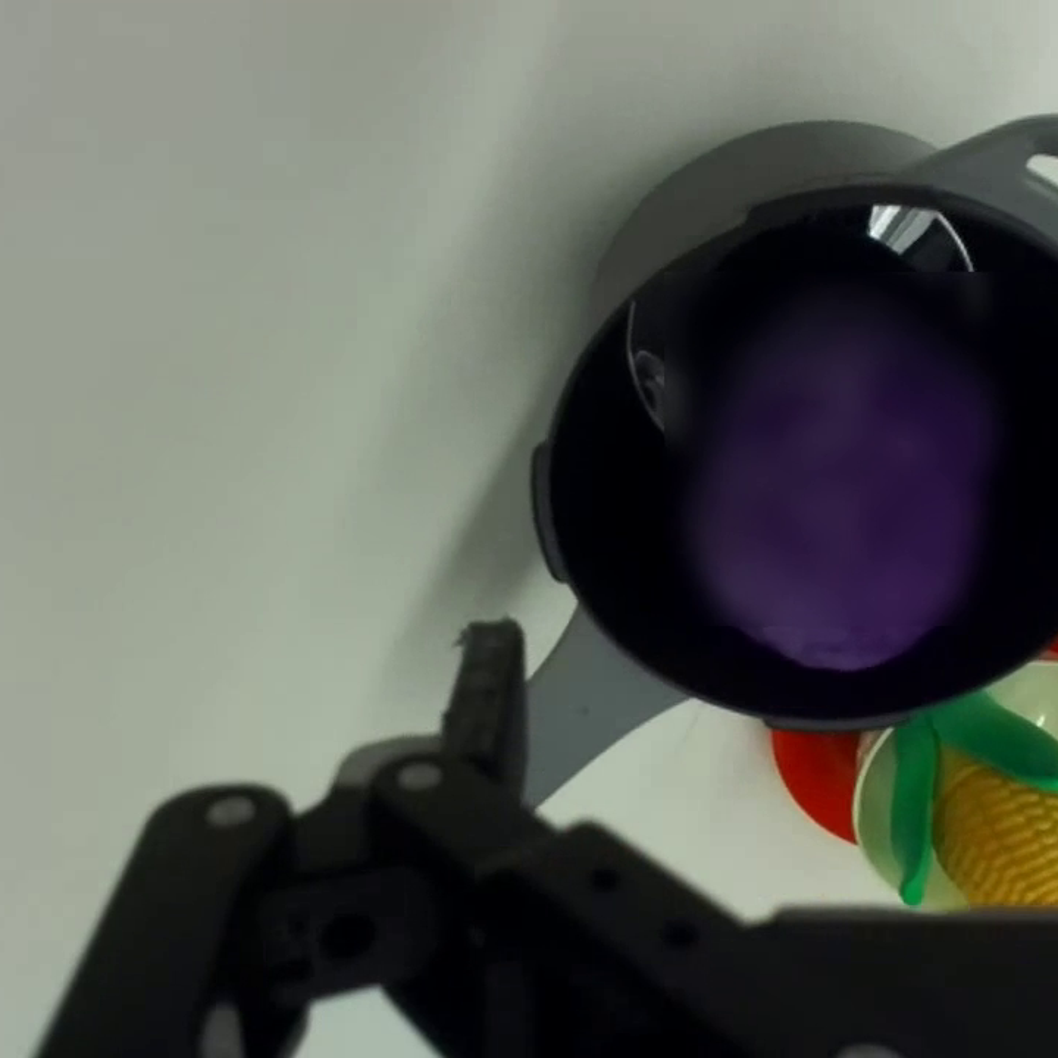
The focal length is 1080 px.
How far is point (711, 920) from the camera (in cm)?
8.8
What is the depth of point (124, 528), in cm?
30.9
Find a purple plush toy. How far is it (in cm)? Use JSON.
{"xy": [850, 443], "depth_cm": 21.5}
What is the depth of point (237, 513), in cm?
30.6
